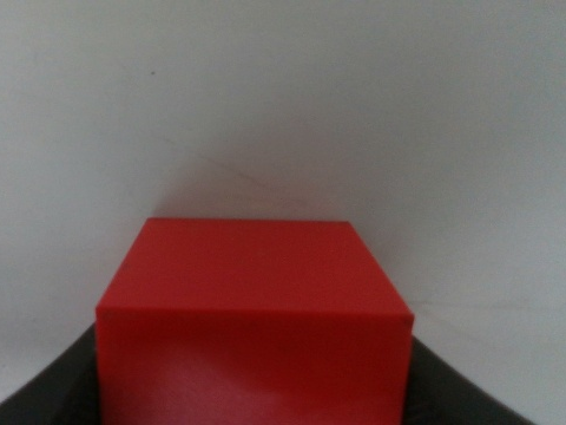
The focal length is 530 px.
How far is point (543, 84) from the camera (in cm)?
12.5
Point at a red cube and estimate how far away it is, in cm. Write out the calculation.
Pixel: (252, 308)
Edges: (96, 321), (413, 321)
Apparent span = 413 − 96 = 317 px
True span ≈ 5.2 cm
Distance from the camera = focal length × true span / apparent span = 530 × 5.2 / 317 = 8.7 cm
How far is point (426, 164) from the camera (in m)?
0.129
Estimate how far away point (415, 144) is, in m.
0.128
